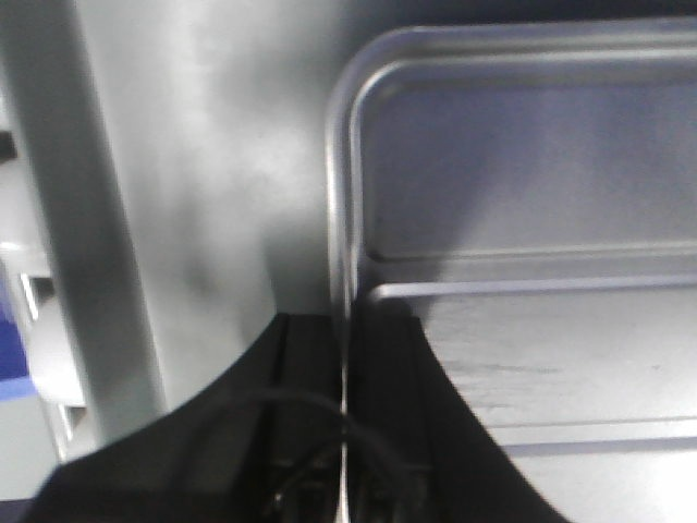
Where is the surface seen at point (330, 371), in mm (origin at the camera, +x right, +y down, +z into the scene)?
(-1, 24, 98)

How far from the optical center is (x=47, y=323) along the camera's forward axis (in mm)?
112

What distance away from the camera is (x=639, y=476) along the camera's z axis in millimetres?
139

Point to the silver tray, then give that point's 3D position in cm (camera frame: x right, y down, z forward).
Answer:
(523,196), at (3.9, -0.9, 11.3)

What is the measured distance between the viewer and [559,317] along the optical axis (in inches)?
4.83

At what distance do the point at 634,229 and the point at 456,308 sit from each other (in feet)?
0.135

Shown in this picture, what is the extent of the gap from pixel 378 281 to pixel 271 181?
0.104 ft

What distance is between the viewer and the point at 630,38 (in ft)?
0.323

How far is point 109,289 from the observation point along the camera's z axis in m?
0.117

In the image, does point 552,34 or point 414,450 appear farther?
point 552,34

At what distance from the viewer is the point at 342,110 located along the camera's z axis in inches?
4.01

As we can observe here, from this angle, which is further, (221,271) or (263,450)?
(221,271)

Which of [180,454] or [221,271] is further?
[221,271]

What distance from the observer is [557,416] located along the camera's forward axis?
0.133 metres

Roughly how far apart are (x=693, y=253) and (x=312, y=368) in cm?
8.6

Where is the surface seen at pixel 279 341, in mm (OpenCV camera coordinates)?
(-11, 20, 103)

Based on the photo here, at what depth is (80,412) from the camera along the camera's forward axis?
5.05 inches

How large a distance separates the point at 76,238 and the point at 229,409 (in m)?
0.055
